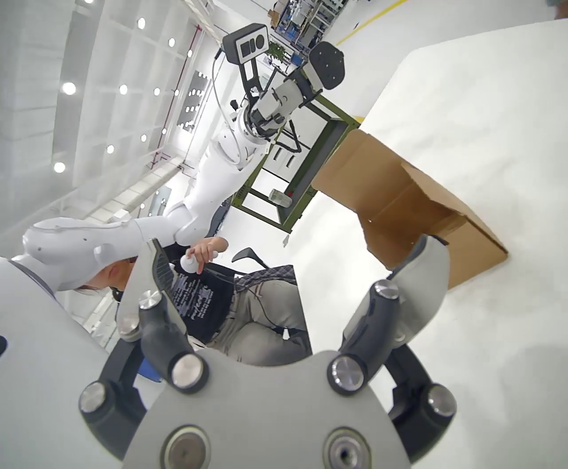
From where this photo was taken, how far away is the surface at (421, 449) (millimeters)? Around 56 millimeters.
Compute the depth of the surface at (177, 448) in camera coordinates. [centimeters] 4.5 centimeters or so.
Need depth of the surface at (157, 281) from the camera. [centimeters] Around 9.1 centimeters.
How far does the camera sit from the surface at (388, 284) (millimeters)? Roughly 77 millimeters from the viewpoint.
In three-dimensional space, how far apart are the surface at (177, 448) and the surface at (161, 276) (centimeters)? 6.7 centimeters
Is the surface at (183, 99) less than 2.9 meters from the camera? No.
